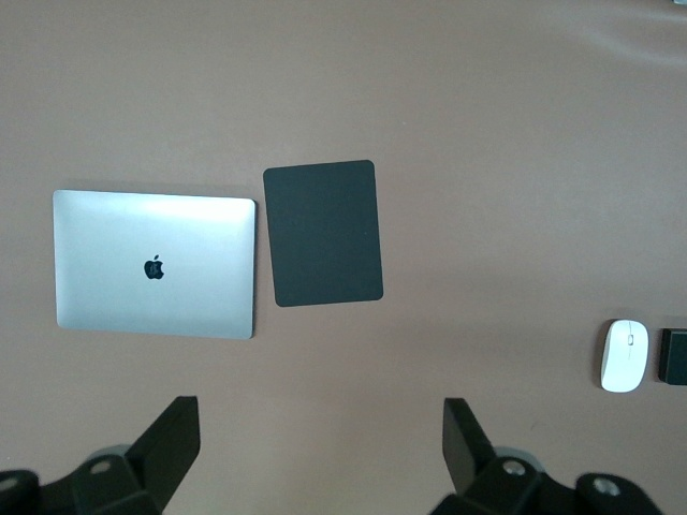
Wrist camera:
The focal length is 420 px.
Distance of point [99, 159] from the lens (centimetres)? 61.6 cm
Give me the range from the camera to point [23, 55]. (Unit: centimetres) 60.2 cm
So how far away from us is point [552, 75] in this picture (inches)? 23.3 in
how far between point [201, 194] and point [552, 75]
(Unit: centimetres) 54.0 cm
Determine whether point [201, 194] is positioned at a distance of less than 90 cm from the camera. Yes
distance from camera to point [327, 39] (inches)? 23.3 in
